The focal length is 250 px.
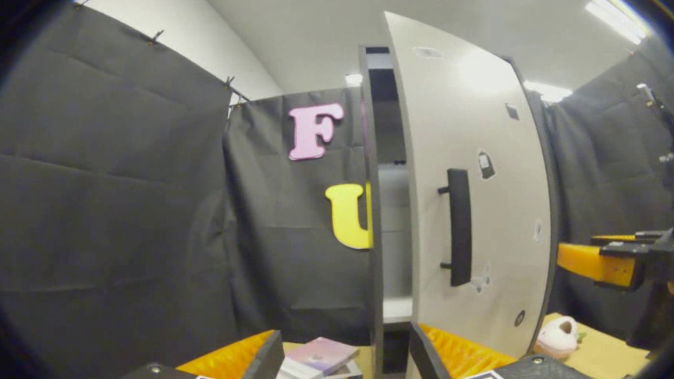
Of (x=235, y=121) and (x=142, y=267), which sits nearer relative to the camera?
(x=142, y=267)

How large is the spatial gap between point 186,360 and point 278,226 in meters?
0.820

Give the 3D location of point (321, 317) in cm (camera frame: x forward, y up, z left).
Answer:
(102.3, -67.3, 7.3)

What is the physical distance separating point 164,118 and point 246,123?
0.543 m

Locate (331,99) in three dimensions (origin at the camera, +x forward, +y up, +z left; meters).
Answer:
(1.337, 0.583, 0.030)

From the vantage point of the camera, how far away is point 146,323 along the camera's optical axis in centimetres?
52.9

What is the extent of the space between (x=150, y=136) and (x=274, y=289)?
0.953 meters

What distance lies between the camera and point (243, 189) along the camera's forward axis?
1.218m

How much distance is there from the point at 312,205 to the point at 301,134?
45.7 cm

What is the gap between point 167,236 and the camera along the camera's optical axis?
767 millimetres

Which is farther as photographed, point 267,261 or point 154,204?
point 267,261

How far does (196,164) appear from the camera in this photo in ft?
3.378

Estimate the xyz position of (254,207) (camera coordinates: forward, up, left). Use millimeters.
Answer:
(1189, -96, 409)

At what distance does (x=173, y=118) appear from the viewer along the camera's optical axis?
0.906m

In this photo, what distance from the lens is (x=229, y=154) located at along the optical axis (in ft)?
4.185

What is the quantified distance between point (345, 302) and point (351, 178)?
0.669 m

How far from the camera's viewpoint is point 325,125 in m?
1.297

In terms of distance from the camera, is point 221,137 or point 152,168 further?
point 221,137

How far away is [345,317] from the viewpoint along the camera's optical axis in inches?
39.95

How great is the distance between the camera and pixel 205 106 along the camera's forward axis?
1160 millimetres

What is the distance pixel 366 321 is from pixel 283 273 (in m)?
0.468
